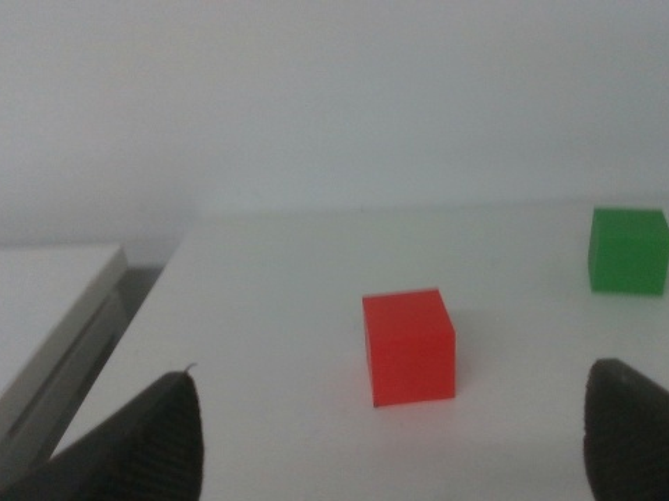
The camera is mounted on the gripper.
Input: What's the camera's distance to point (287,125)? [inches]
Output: 24.4 in
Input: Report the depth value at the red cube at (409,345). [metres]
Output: 0.362 m
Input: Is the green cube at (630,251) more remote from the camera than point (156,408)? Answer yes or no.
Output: yes
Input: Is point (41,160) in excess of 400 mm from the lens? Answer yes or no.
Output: yes
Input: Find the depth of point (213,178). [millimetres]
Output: 652 mm
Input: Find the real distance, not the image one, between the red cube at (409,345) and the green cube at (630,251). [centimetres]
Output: 19.9 cm
